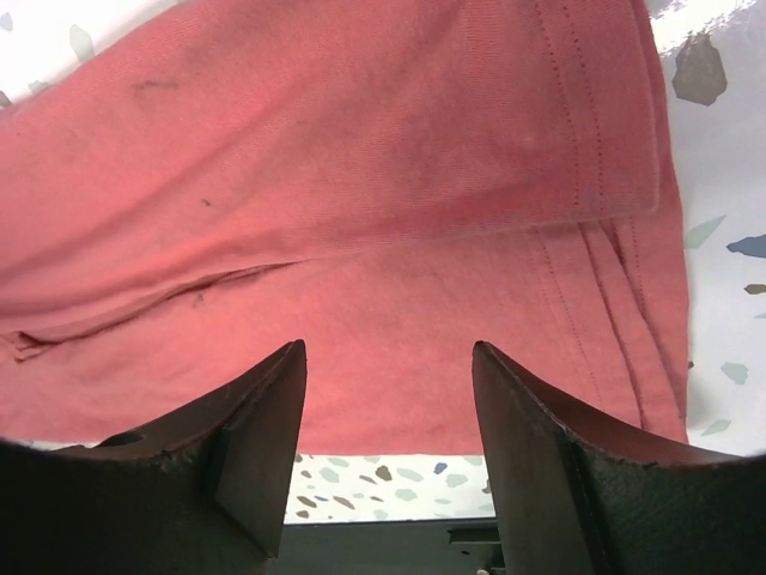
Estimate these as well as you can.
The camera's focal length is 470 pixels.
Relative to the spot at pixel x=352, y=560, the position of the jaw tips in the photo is higher.
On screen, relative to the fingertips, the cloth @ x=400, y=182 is higher.
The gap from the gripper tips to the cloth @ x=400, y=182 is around 0.062 m.
